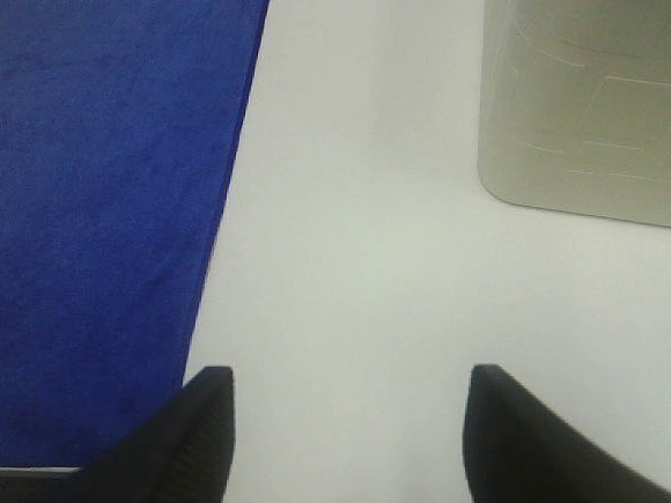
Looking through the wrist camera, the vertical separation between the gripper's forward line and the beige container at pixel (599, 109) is 1.3 inches up.
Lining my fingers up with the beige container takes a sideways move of 5.8 inches right.
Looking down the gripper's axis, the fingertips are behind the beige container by 9.4 inches.
